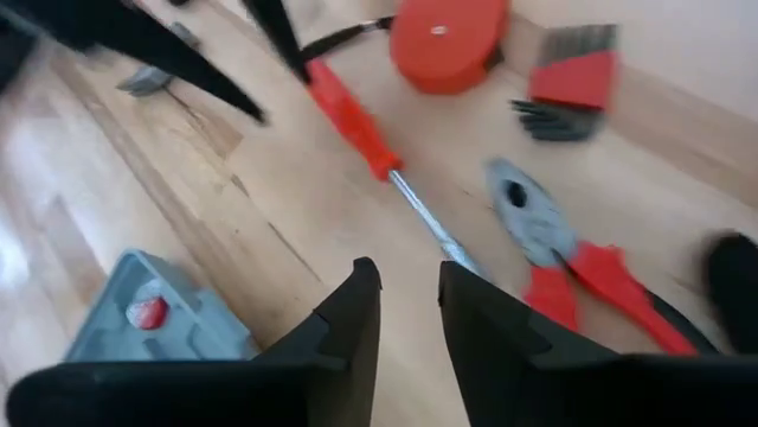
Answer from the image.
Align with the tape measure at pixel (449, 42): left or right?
right
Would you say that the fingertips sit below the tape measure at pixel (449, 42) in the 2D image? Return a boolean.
True
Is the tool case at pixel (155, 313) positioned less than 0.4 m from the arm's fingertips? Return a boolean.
True
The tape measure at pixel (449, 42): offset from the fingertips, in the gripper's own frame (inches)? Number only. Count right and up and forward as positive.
[1.1, 2.7, 4.7]
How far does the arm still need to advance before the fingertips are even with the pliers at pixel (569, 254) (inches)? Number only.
1.9
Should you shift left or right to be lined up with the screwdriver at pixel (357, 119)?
left
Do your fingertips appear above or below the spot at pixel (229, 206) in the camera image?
Below
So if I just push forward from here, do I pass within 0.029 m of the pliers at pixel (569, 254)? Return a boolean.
False
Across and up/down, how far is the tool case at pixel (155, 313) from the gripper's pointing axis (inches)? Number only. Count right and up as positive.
[-6.0, -3.6]
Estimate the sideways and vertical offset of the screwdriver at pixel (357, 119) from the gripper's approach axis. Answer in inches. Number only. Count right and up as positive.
[-0.8, 1.2]
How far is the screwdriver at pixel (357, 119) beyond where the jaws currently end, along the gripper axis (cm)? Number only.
11.6
